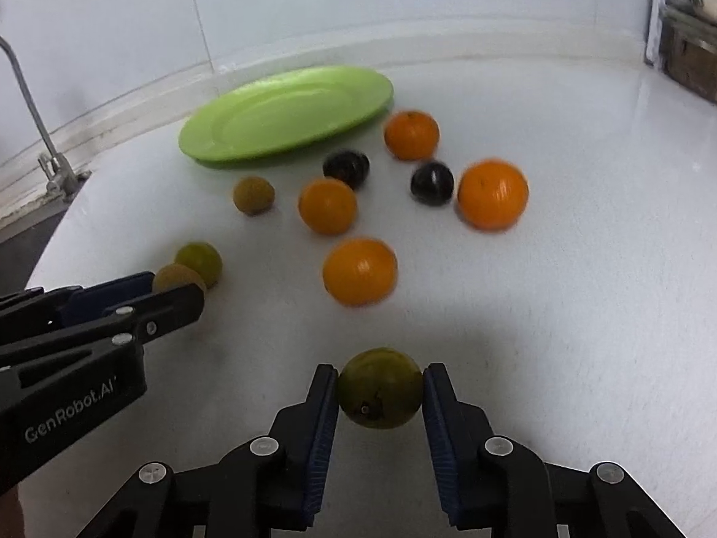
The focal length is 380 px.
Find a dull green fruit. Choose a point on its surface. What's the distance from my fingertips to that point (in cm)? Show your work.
Where the fingertips would meet: at (383, 377), depth ≈ 12.9 cm
Dull green fruit: at (379, 389), depth ≈ 11.0 cm
Forward = object depth - fingertip depth = 11.0 - 12.9 = -1.9 cm
Right of the fingertips ≈ -0.1 cm
Down from the fingertips ≈ -0.2 cm
Straight-line distance = sqrt(forward^2 + right^2 + down^2) = sqrt((-1.9)^2 + (-0.1)^2 + (-0.2)^2) = 1.9 cm
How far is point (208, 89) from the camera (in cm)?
41.0
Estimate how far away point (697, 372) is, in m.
0.13
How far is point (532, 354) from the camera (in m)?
0.15
